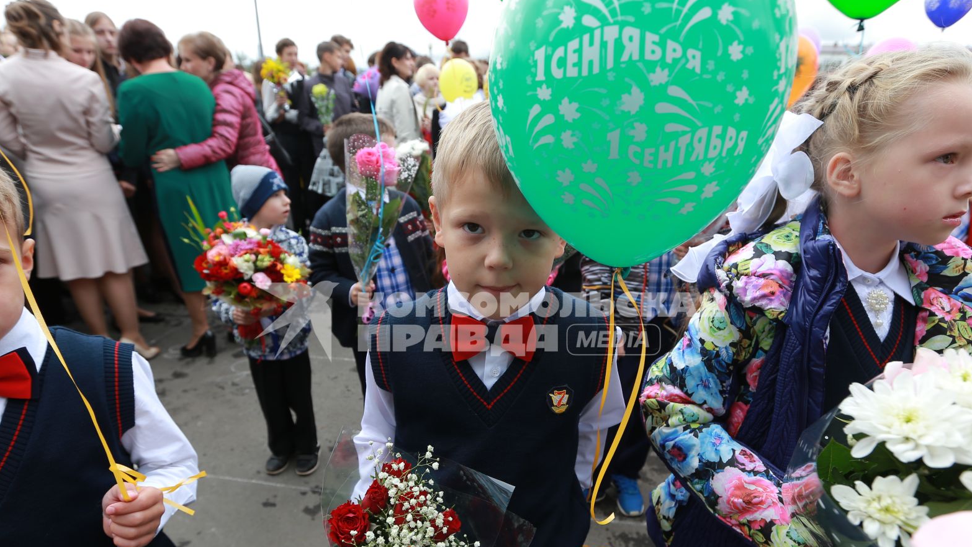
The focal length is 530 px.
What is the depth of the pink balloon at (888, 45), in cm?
294.1
